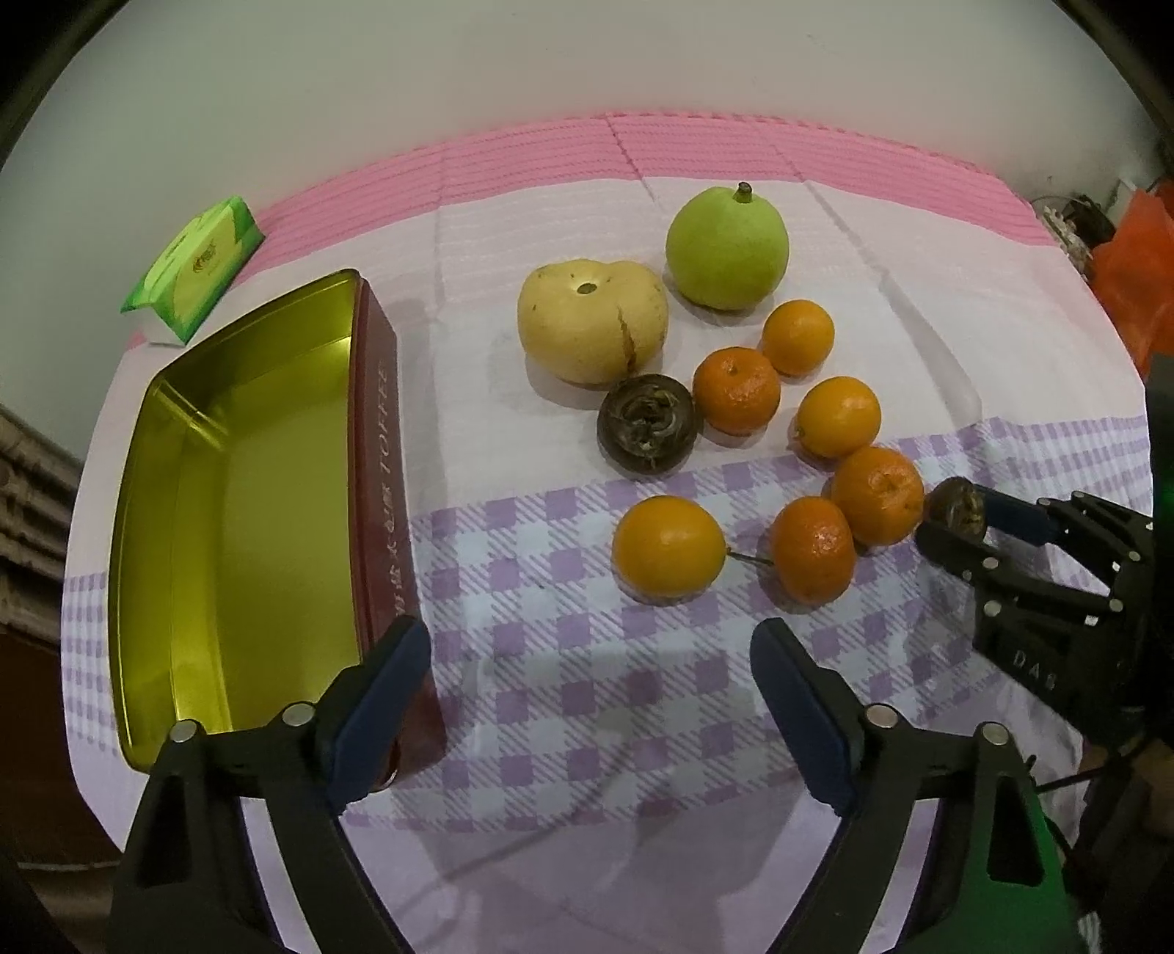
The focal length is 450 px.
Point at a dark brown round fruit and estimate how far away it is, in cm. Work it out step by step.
Location: (646, 425)
Opposite edges: (597, 424), (698, 424)
Span in the image = 698 - 597 = 101 px
Physical span ≈ 4.1 cm
Distance from the camera = focal length × physical span / span in the image = 450 × 4.1 / 101 = 18.3 cm
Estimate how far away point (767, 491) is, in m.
0.18
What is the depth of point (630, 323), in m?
0.17
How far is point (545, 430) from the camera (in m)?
0.20
